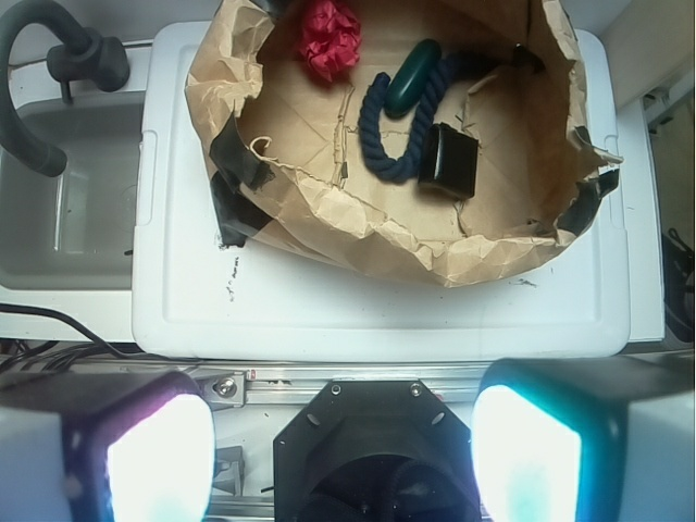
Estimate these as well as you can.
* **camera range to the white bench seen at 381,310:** 290 millimetres.
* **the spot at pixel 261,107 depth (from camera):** 304 millimetres.
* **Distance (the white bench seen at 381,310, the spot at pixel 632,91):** 275 millimetres.
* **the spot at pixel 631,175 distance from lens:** 292 millimetres.
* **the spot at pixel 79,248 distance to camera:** 316 millimetres.
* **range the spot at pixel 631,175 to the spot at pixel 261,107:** 327 millimetres.
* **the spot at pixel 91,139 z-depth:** 323 millimetres.
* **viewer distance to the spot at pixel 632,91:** 267 millimetres.
